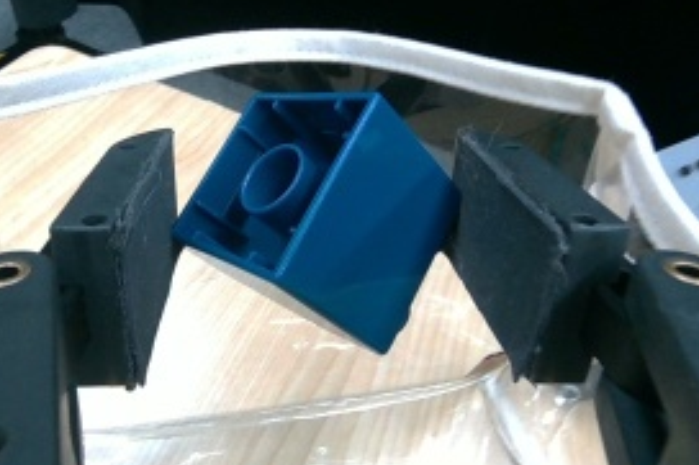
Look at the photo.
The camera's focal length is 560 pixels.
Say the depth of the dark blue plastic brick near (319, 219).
Roughly 0.093 metres
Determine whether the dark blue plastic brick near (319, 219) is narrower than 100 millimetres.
Yes
